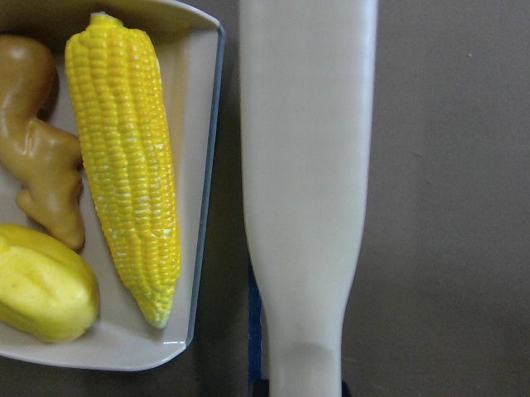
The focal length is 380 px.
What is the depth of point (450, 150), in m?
0.254
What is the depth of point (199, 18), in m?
0.232
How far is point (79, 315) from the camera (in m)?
0.237
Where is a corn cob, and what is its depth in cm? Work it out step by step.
Location: (113, 74)
Endpoints: (87, 177), (172, 162)
Apparent size = √((172 − 87)² + (177 − 162)²) = 86 px
Actual size ≈ 4.8 cm
Depth = focal length × actual size ÷ apparent size = 380 × 4.8 ÷ 86 = 21.2 cm
